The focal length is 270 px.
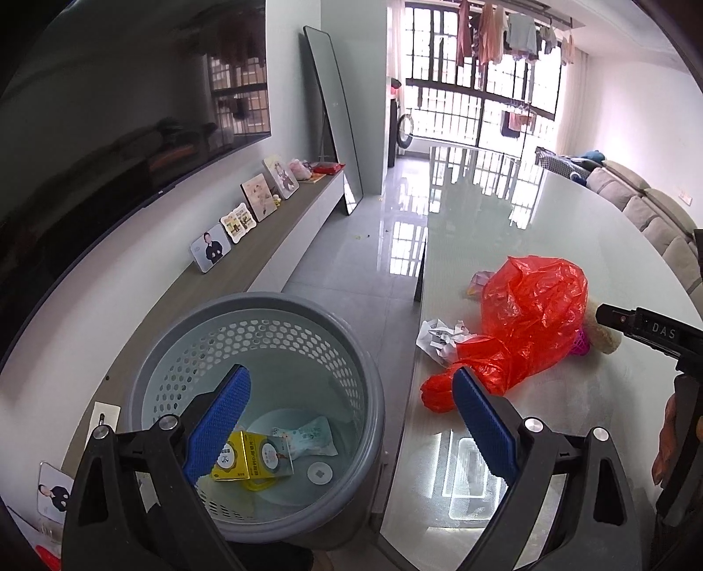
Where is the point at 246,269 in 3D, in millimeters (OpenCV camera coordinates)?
(-363, -82, 871)

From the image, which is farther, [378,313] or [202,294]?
[378,313]

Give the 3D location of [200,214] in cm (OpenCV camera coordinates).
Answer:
(-58.8, -30.5, 88.7)

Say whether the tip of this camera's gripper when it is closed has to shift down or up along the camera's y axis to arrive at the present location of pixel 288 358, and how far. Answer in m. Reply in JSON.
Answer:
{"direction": "down", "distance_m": 0.054}

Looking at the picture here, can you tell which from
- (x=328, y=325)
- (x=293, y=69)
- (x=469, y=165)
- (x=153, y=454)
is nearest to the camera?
(x=153, y=454)

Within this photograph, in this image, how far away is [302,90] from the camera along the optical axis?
142.1cm

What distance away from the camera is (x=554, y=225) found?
426mm

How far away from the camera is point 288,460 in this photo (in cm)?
34.3

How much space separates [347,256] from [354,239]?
0.197 m

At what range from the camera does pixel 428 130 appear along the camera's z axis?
3193mm

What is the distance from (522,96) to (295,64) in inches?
126.19

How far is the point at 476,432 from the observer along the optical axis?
0.263ft

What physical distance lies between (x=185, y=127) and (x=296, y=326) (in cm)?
78.6

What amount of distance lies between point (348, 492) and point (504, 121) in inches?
148.00

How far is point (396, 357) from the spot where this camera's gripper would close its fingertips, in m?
0.982

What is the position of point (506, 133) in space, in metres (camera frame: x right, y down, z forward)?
(1.949, -2.033, 2.568)

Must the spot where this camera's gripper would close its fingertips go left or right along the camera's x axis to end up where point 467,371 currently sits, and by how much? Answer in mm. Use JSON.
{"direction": "right", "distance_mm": 47}

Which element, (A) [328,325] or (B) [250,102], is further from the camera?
(B) [250,102]

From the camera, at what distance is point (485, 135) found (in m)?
2.970

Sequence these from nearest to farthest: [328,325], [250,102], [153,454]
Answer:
[153,454] < [328,325] < [250,102]

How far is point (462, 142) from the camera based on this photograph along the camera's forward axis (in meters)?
3.177

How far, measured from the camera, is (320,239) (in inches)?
67.51

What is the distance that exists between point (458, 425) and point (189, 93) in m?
1.023

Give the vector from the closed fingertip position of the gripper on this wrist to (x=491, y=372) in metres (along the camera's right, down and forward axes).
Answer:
(0.088, 0.015, 0.019)

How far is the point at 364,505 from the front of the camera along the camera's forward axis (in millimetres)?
345

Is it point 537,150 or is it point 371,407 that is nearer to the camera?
point 371,407

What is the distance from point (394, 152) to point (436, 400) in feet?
10.385
